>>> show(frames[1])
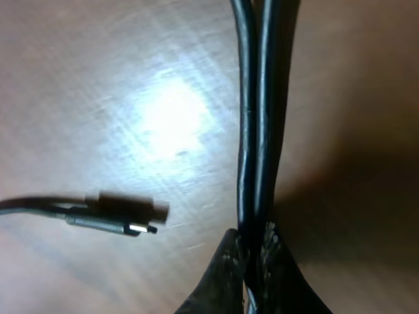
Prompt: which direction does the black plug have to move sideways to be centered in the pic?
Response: Right

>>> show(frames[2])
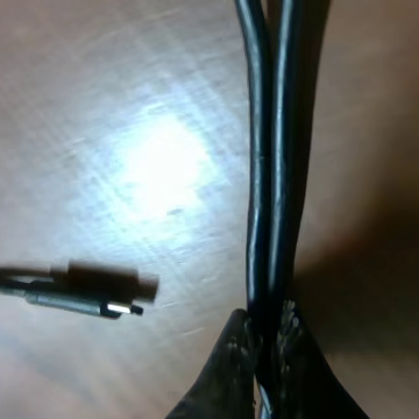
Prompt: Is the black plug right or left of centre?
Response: Left

